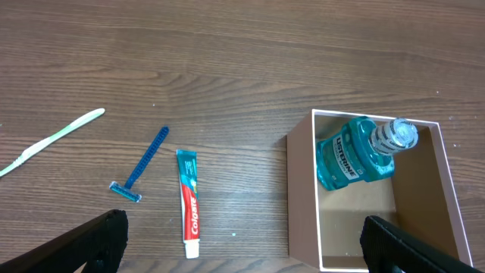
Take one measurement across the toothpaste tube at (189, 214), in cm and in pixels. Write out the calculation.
Physical span: about 14.3 cm
Endpoints: (186, 151), (192, 258)
Apparent span = sqrt((192 - 186)^2 + (258 - 151)^2) = 107 px
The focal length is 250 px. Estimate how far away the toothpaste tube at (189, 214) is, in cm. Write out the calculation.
Distance from the camera = focal length * physical span / apparent span = 250 * 14.3 / 107 = 33.4 cm
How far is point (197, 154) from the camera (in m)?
0.374
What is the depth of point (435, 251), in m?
0.065
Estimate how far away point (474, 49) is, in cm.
54.3
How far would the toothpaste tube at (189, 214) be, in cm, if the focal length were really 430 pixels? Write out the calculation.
Distance from the camera = focal length * physical span / apparent span = 430 * 14.3 / 107 = 57.5 cm
